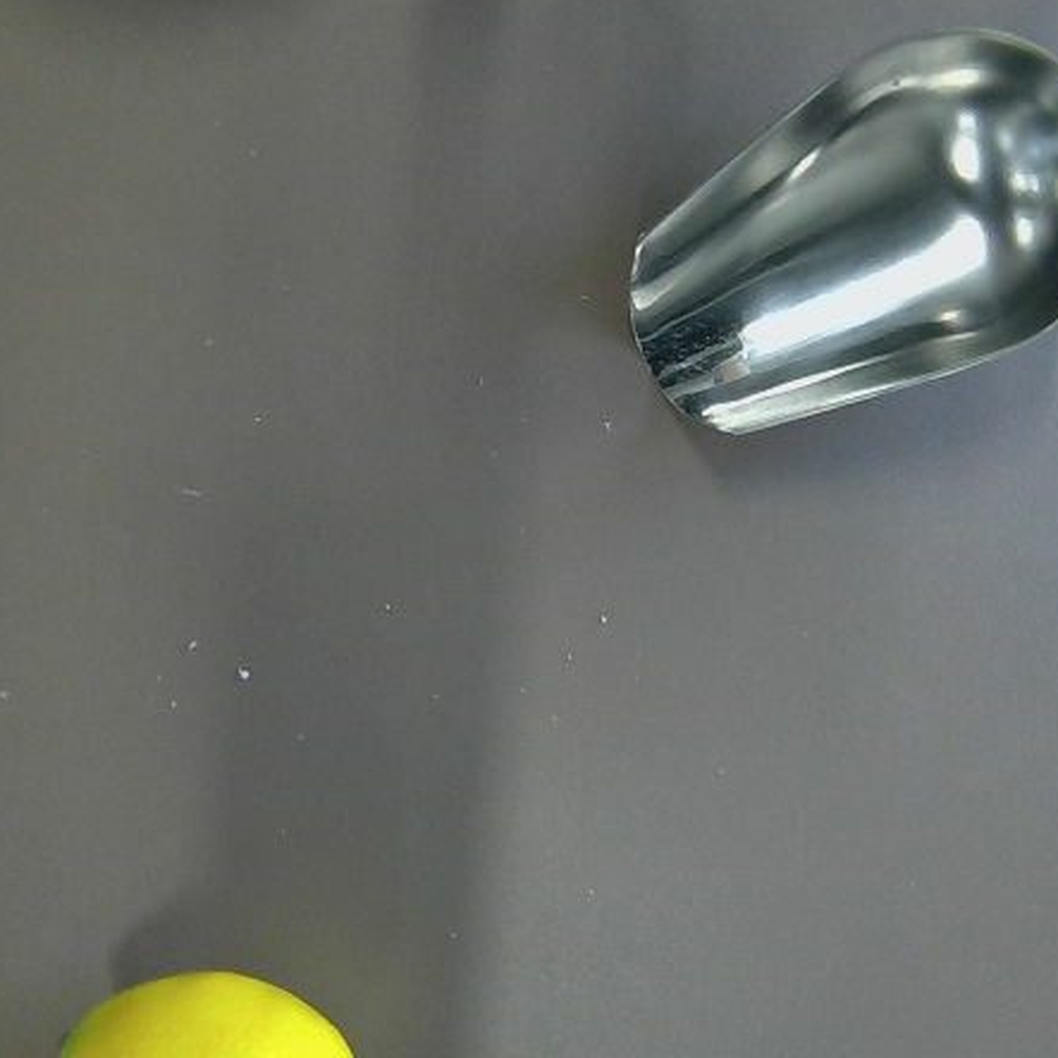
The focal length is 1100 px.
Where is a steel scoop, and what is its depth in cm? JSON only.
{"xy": [927, 211], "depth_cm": 33.4}
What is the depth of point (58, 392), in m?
0.37
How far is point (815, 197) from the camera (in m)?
0.34
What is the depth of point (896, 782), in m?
0.35
